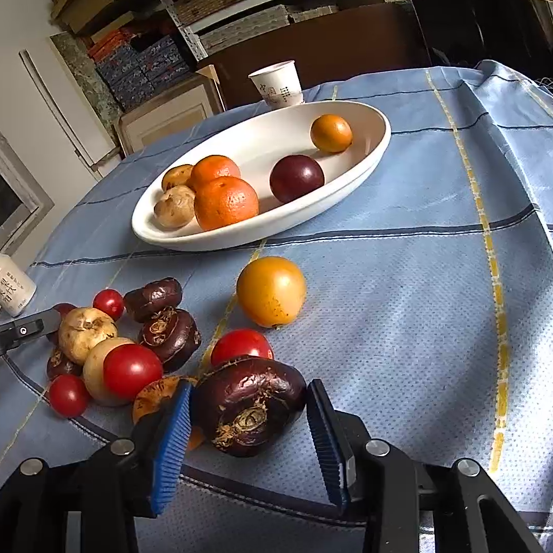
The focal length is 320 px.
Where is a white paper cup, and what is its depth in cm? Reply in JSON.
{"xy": [279, 85], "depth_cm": 37.4}
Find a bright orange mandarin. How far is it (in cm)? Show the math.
Position in the image: (225, 201)
Endpoints: (194, 210), (255, 191)
Span in pixels = √((255 - 194)² + (210 - 191)²) = 64 px
Actual span ≈ 4.5 cm
Depth = focal length · actual span / span in pixels = 320 · 4.5 / 64 = 22.5 cm
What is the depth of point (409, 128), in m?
0.263
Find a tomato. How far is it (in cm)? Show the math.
Position in the image: (245, 341)
Endpoints: (212, 350), (267, 342)
Span in pixels = √((267 - 212)² + (350 - 342)²) = 56 px
Actual span ≈ 2.6 cm
Depth = focal length · actual span / span in pixels = 320 · 2.6 / 56 = 14.9 cm
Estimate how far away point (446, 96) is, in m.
0.289
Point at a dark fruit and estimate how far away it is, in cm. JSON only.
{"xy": [296, 176], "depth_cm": 20.4}
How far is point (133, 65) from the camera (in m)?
1.191
